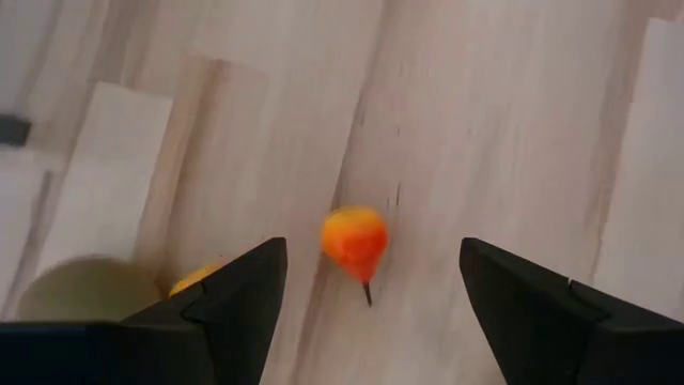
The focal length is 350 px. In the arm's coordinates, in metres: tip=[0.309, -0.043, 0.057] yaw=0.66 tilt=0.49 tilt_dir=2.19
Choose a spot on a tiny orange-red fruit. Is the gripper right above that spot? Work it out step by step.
Tiny orange-red fruit: pixel (354, 240)
Going straight down, the gripper lands at: (367, 252)
Gap right in the image ≈ -0.005 m
Gap up in the image ≈ 0.005 m
Image right, in the arm's axes = (cos(yaw), sin(yaw)) = (cos(0.66), sin(0.66)) = (0.790, 0.613)
Image up, in the arm's axes = (-sin(yaw), cos(yaw)) = (-0.613, 0.790)
Move = gap right × image right + gap up × image up = -0.005 × (0.790, 0.613) + 0.005 × (-0.613, 0.790) = (-0.007, 0.001) m
Target = tip + move = (0.309, -0.043) + (-0.007, 0.001) = (0.302, -0.042) m
Distance to move = √((-0.007)² + 0.001²) = 0.007 m
Lined up (within 0.02 m)? 0.007 < 0.02, so yes
